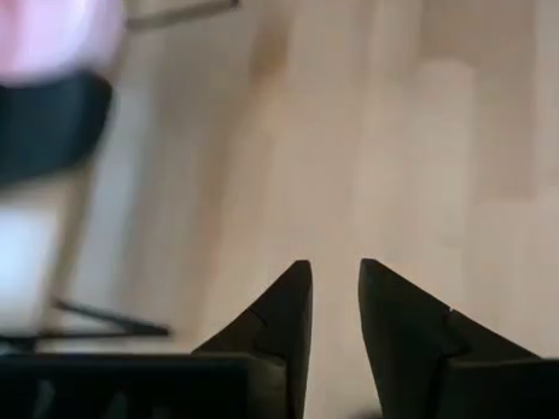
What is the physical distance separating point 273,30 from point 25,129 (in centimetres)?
28.6

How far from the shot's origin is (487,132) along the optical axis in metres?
0.318

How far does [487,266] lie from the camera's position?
0.955ft

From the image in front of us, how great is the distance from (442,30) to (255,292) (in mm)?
303

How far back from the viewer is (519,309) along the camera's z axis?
0.274 meters

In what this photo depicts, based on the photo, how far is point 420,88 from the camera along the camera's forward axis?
14.01 inches

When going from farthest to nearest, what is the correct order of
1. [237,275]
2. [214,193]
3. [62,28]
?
1. [214,193]
2. [237,275]
3. [62,28]

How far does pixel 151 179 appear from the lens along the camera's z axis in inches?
18.74

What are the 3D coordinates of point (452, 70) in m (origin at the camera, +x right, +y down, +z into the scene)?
(0.155, -0.125, 0.347)

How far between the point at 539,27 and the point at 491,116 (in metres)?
0.088

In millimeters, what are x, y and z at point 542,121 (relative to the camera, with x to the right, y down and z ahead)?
(208, -70, 301)

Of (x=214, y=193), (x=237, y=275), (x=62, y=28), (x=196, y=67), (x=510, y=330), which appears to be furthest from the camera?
(x=196, y=67)

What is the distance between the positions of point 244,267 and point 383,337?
32.1 cm

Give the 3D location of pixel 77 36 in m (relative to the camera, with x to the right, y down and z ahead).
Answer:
(-0.151, -0.129, 0.296)

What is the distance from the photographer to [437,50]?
358 millimetres

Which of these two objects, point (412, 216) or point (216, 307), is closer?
point (412, 216)

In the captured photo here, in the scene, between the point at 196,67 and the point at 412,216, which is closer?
the point at 412,216

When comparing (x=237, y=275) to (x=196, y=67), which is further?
(x=196, y=67)

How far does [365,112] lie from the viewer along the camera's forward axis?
1.229 ft

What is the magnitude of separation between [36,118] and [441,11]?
36.1 cm

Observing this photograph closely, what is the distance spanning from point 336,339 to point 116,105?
0.432 m

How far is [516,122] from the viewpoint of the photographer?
1.017 ft

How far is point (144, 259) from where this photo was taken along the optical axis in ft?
1.460
